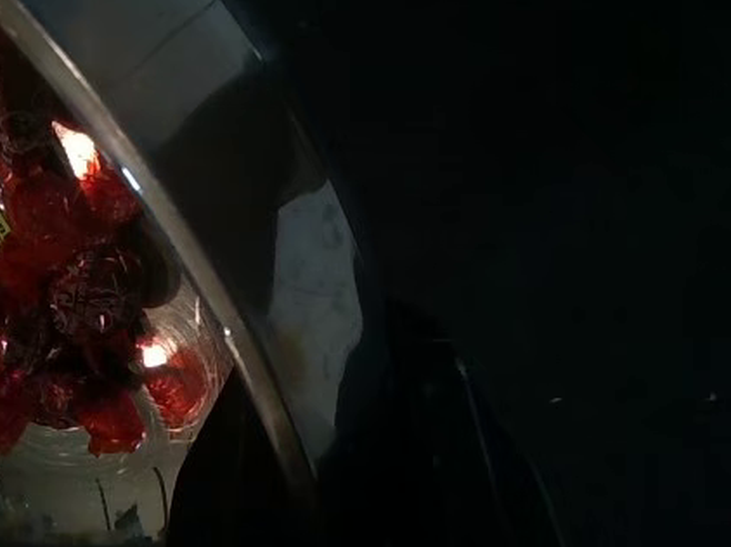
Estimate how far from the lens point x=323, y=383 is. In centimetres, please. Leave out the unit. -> 6.9
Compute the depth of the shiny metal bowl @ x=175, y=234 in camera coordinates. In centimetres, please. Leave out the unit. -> 5.8
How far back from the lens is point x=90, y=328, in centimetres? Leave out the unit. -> 14.7
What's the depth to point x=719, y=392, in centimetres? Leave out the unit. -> 39.3
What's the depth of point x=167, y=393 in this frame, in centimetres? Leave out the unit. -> 15.5
